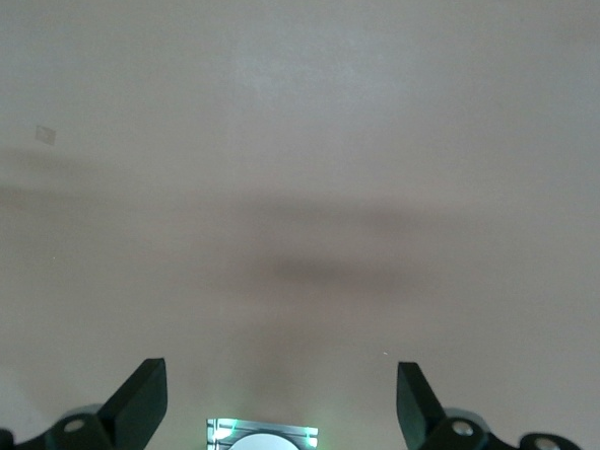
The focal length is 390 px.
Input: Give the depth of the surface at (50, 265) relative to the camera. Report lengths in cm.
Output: 64.5 cm.
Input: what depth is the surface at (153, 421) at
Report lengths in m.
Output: 0.138 m.
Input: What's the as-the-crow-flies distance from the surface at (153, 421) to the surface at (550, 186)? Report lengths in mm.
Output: 606 mm.
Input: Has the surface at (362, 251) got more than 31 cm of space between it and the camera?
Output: Yep.
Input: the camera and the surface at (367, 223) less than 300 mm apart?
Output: Nope.
